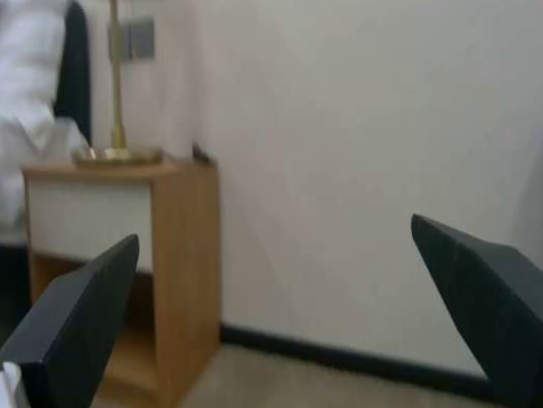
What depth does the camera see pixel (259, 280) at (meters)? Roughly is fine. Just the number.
1.03
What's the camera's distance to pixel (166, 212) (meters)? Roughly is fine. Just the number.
0.75
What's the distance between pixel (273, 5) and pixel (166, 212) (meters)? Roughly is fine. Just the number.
0.51
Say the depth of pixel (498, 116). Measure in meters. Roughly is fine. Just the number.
0.81
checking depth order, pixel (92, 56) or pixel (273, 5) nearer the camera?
pixel (273, 5)
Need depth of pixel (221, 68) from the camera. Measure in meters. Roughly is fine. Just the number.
0.99
